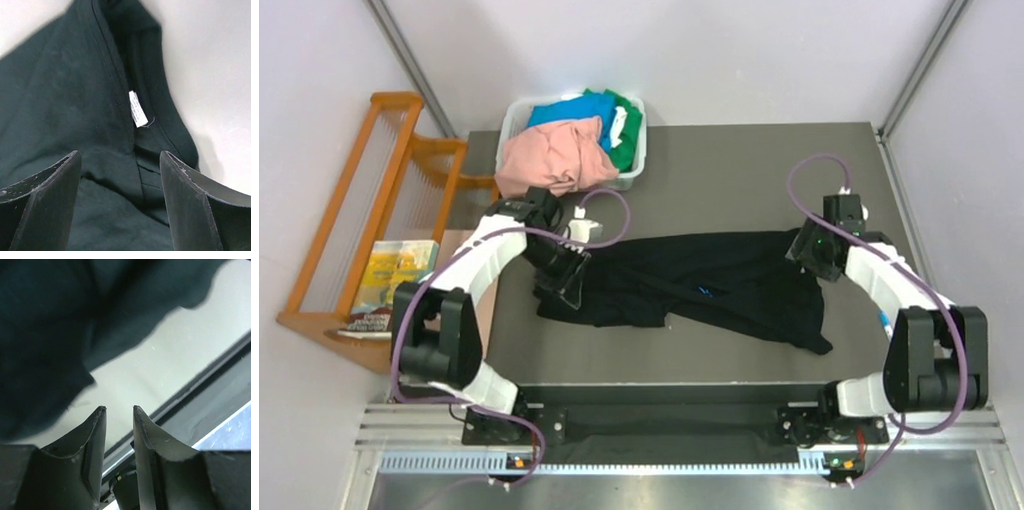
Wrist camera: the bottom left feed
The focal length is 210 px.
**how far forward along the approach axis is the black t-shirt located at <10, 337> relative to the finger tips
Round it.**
6 cm

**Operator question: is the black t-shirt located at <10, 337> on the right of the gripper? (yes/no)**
no

